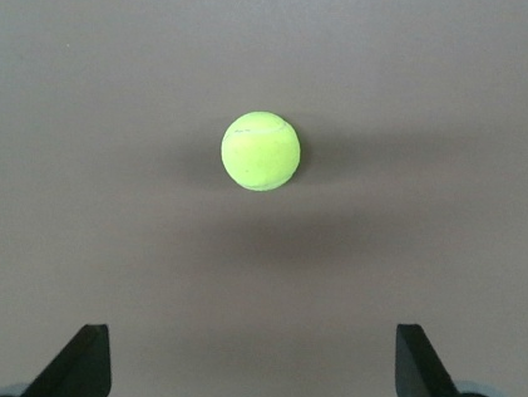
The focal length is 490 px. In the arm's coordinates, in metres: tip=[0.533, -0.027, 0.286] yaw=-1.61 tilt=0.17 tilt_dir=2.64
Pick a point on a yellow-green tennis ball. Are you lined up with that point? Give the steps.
Yellow-green tennis ball: at (260, 143)
Where the gripper would land: (294, 153)
Error right in the image: about -0.026 m
Error up in the image: about 0.010 m
Image right, in the arm's axes = (cos(yaw), sin(yaw)) = (cos(-1.61), sin(-1.61)) = (-0.039, -0.999)
Image up, in the arm's axes = (-sin(yaw), cos(yaw)) = (0.999, -0.039)
Move = error right * image right + error up * image up = -0.026 * (-0.039, -0.999) + 0.010 * (0.999, -0.039) = (0.011, 0.026) m
Target = tip + move = (0.533, -0.027) + (0.011, 0.026) = (0.544, -0.001) m
Length of the move = sqrt(0.011^2 + 0.026^2) = 0.028 m
Lined up (within 0.02 m)? 0.028 >= 0.02, so no
